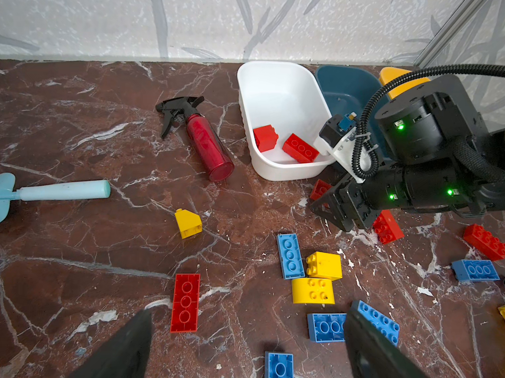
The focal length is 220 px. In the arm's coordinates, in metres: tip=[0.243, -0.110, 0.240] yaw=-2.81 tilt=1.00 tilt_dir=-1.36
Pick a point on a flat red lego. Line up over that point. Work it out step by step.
Flat red lego: pixel (185, 303)
Going straight down, the gripper lands at: (214, 330)
Offset right in the picture ≈ -0.040 m
Offset up in the picture ≈ 0.029 m
Picture right, in the arm's axes = (cos(yaw), sin(yaw)) = (cos(-2.81), sin(-2.81)) = (-0.946, -0.326)
Picture up, in the arm's axes = (-sin(yaw), cos(yaw)) = (0.326, -0.946)
Move = offset right × picture right + offset up × picture up = -0.040 × (-0.946, -0.326) + 0.029 × (0.326, -0.946) = (0.047, -0.014) m
Target = tip + move = (0.243, -0.110) + (0.047, -0.014) = (0.290, -0.124) m
Length of the move = √(0.047² + (-0.014)²) = 0.049 m
Lined up before moving (within 0.02 m)? 0.049 ≥ 0.02, so no
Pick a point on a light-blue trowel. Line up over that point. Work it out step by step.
Light-blue trowel: pixel (0, 198)
Going straight down, the gripper lands at: (214, 330)
Offset right in the picture ≈ -0.290 m
Offset up in the picture ≈ 0.144 m
Picture right, in the arm's axes = (cos(yaw), sin(yaw)) = (cos(-2.81), sin(-2.81)) = (-0.946, -0.326)
Picture up, in the arm's axes = (-sin(yaw), cos(yaw)) = (0.326, -0.946)
Move = offset right × picture right + offset up × picture up = -0.290 × (-0.946, -0.326) + 0.144 × (0.326, -0.946) = (0.321, -0.042) m
Target = tip + move = (0.243, -0.110) + (0.321, -0.042) = (0.564, -0.152) m
Length of the move = √(0.321² + (-0.042)²) = 0.324 m
Lined up before moving (within 0.02 m)? 0.324 ≥ 0.02, so no
